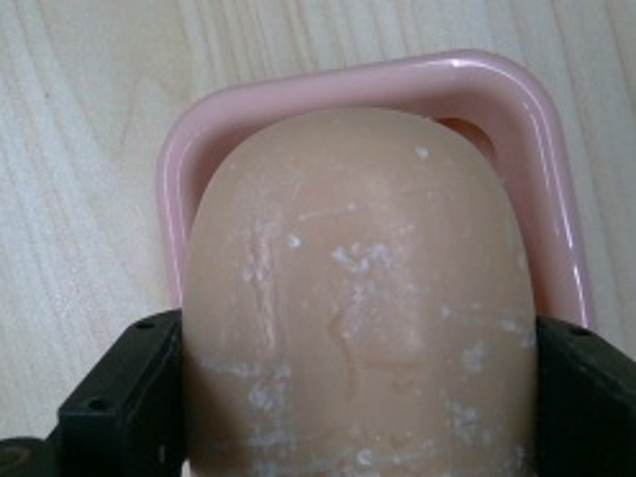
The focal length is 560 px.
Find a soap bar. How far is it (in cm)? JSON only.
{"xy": [362, 362], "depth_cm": 7.2}
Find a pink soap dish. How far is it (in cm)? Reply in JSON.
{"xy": [468, 88], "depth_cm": 11.6}
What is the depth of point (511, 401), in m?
0.079
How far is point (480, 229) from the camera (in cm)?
7.8
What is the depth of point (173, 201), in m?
0.116
